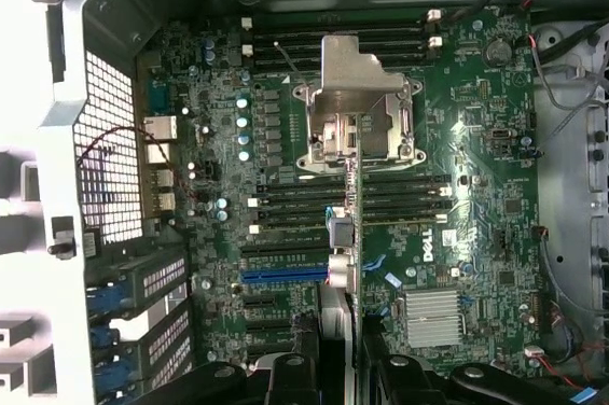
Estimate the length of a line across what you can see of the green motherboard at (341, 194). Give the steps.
Actual span ≈ 29.7 cm
Edge pixels: (161, 199), (536, 190)
Span in the image = √((536 − 161)² + (199 − 190)²) = 375 px
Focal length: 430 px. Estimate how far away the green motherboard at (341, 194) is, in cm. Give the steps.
Distance = focal length × actual span / span in the image = 430 × 29.7 / 375 = 34.1 cm
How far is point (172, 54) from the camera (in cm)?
33.4
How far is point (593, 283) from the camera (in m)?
0.362
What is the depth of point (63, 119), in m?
0.190
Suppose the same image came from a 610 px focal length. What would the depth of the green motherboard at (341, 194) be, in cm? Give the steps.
Distance = focal length × actual span / span in the image = 610 × 29.7 / 375 = 48.3 cm
